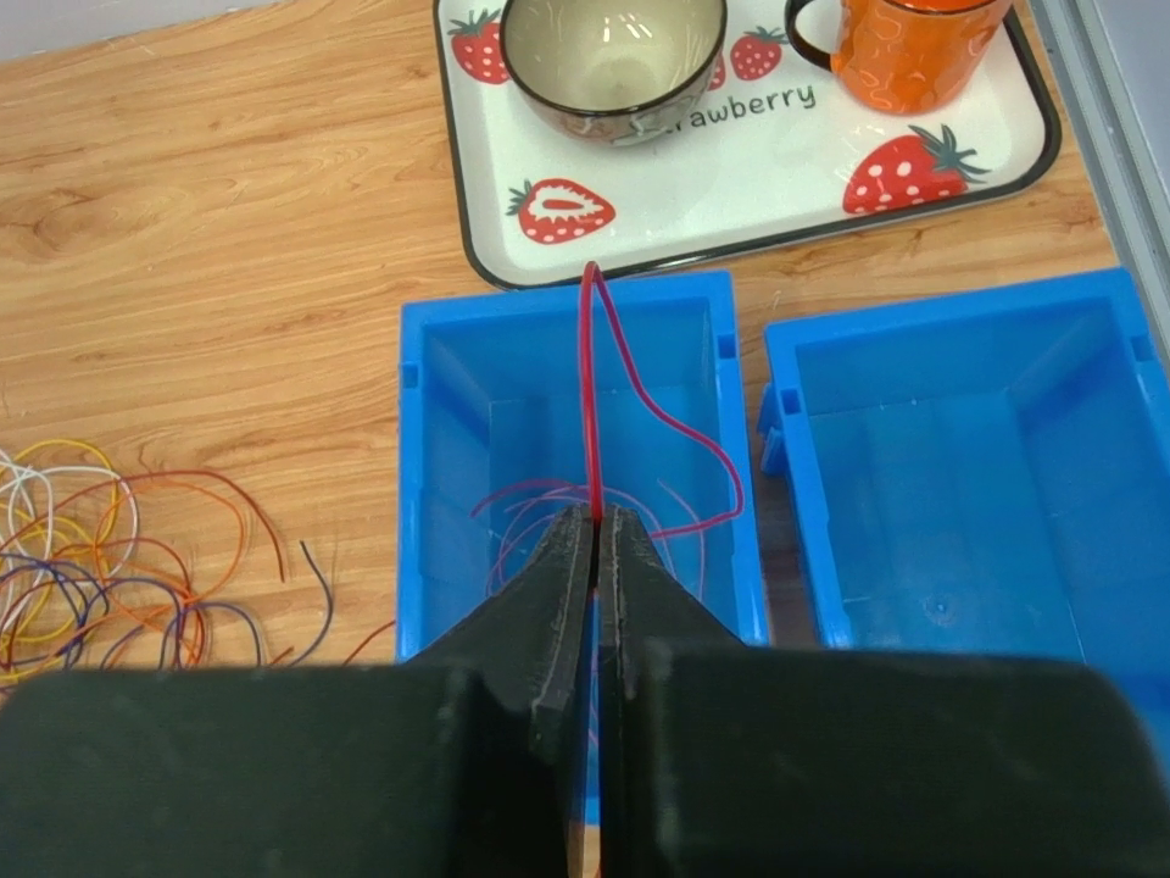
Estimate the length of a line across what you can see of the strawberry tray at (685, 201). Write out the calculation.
Physical size ~ 36.6 cm
Edge pixels: (451, 143), (1058, 143)
Size in the image = 1058 - 451 = 607 px
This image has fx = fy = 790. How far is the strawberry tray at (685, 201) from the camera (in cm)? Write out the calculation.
Distance from the camera = focal length * physical size / size in the image = 790 * 36.6 / 607 = 47.6 cm
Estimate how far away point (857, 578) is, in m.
0.41
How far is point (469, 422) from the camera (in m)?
0.42
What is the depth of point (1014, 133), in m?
0.46
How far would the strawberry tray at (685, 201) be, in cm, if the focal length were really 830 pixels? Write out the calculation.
Distance from the camera = focal length * physical size / size in the image = 830 * 36.6 / 607 = 50.0 cm
